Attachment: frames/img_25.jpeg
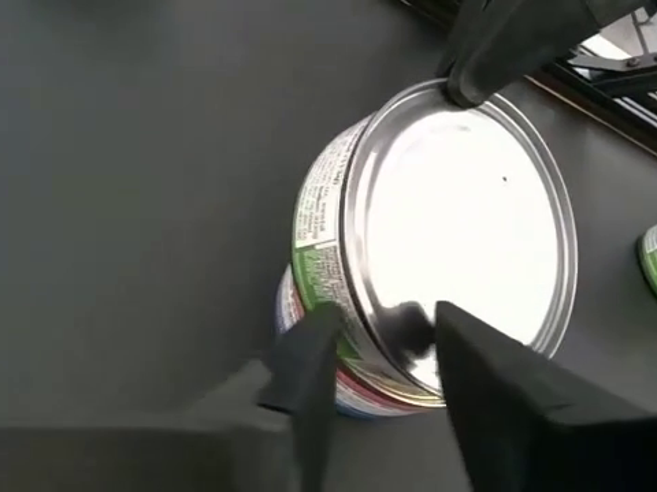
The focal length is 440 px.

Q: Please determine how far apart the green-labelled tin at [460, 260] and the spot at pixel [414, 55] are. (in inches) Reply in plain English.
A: 9.5 inches or so.
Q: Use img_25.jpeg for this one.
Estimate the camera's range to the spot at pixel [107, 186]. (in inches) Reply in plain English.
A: The depth is 7.0 inches.
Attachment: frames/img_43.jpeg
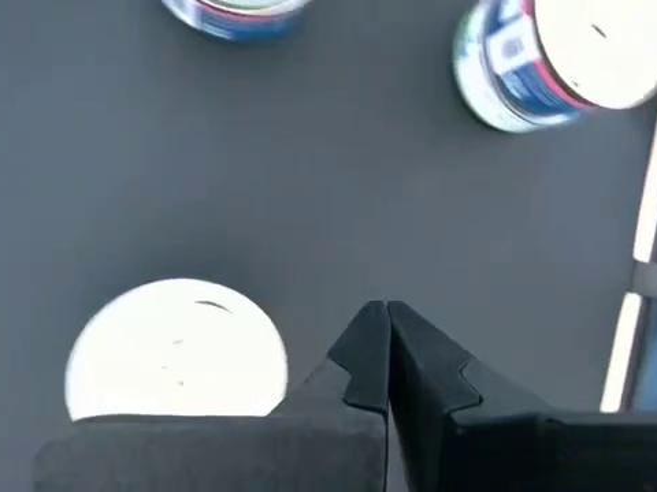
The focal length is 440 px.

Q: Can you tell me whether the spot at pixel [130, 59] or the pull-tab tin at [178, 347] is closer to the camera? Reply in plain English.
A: The pull-tab tin at [178, 347] is closer.
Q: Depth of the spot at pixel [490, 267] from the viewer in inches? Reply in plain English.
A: Close to 11.2 inches.
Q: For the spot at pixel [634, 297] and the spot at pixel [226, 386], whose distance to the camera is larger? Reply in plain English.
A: The spot at pixel [634, 297], it's more distant.
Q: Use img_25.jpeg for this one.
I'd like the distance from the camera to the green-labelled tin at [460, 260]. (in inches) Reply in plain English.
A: 4.7 inches from the camera.
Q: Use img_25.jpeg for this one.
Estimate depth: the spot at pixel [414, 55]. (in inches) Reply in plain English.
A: Somewhere near 12.4 inches.
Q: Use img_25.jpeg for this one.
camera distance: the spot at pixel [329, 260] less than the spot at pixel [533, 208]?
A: yes
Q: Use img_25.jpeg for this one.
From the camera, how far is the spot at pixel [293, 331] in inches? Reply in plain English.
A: About 3.4 inches.
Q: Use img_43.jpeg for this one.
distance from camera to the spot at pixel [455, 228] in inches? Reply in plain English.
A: Roughly 10.8 inches from the viewpoint.
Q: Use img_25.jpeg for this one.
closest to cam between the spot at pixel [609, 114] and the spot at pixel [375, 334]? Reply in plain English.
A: The spot at pixel [375, 334] is closer to the camera.
